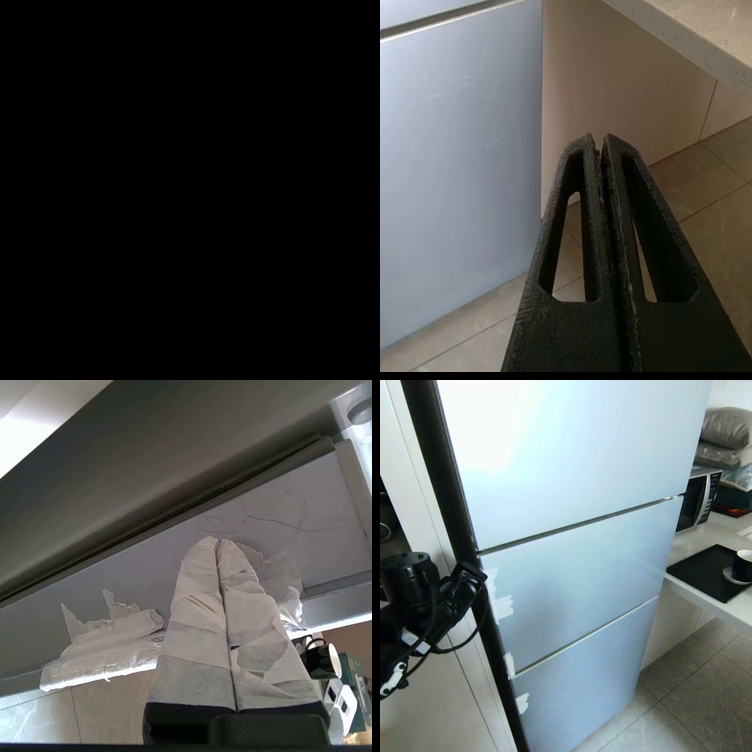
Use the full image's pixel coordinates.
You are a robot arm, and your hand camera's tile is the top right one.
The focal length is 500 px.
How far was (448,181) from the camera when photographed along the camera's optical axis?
3.101 feet

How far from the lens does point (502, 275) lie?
1.27m

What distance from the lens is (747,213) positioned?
153.8 cm

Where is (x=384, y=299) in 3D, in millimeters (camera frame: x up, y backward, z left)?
(-239, -1062, 385)

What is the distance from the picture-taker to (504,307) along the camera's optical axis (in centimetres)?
129.1

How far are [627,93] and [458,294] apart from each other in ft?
2.10

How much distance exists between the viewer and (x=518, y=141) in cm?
99.1

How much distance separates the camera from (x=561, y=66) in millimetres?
1052

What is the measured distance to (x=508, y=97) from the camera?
899mm

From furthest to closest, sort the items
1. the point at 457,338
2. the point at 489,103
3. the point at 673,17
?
the point at 457,338 → the point at 489,103 → the point at 673,17

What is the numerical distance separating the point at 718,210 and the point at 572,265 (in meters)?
0.51

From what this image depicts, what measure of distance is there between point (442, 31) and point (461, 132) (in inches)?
7.92

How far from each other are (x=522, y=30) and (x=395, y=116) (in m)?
0.25

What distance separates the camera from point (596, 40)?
3.456ft

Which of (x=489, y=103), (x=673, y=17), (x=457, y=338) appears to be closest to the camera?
(x=673, y=17)

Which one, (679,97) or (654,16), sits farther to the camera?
(679,97)

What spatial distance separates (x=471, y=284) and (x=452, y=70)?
23.80 inches

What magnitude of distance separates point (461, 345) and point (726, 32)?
3.122ft

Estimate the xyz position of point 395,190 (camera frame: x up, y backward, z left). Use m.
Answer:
(-0.007, -0.882, 0.302)

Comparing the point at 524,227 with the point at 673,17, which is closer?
the point at 673,17

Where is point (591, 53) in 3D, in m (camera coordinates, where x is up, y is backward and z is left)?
(0.288, -1.074, -0.055)

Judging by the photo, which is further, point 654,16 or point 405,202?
point 405,202

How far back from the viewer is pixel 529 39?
84.0 cm
